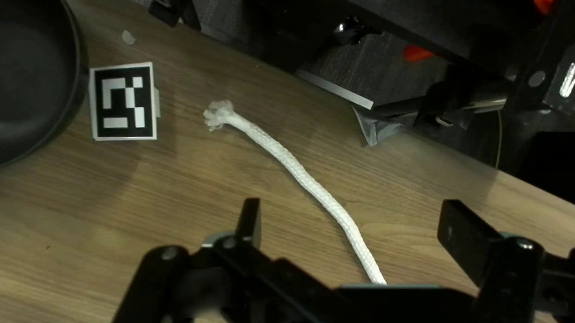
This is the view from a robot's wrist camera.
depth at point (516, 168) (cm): 115
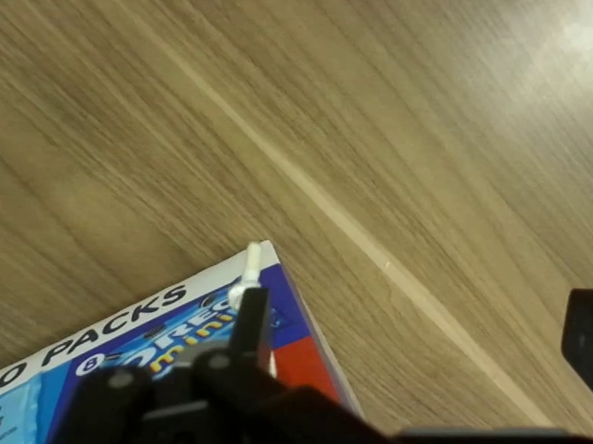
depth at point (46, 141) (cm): 29
